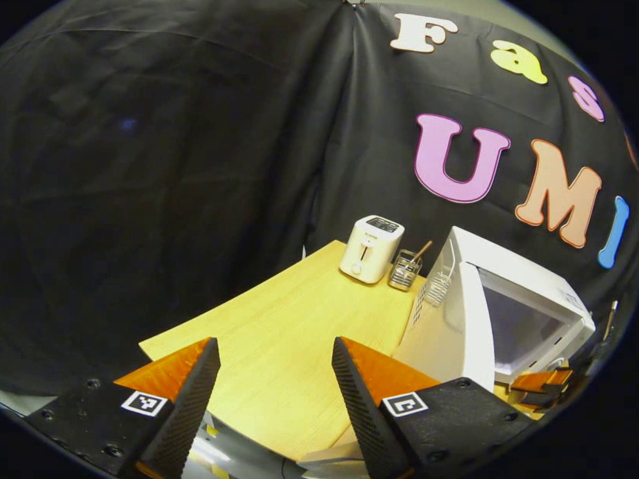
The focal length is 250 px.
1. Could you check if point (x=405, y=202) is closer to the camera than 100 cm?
Yes.
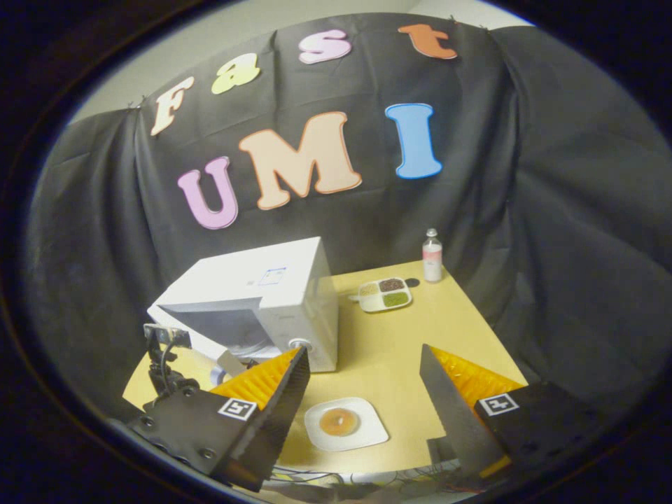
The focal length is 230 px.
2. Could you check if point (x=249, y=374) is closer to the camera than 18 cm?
Yes.
